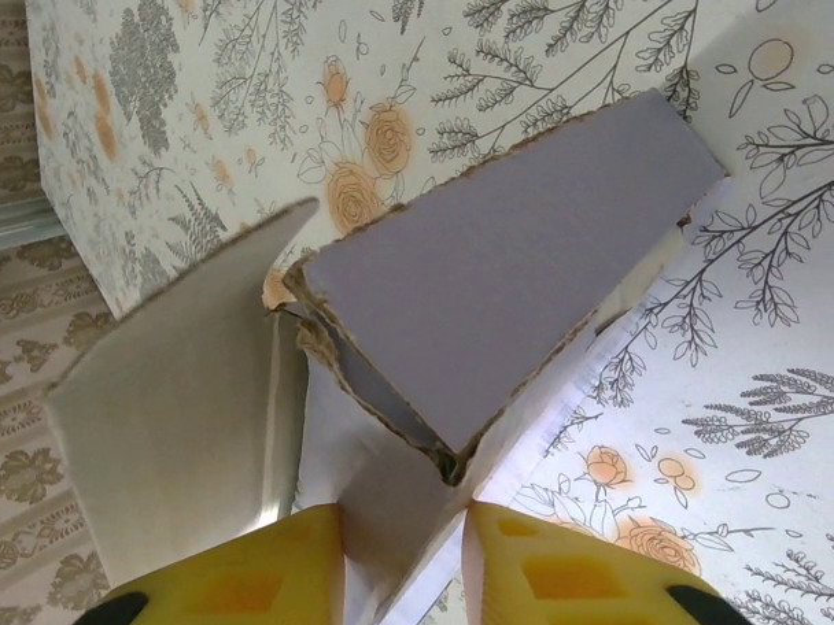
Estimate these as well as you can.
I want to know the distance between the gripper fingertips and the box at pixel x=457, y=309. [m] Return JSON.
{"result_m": 0.04}
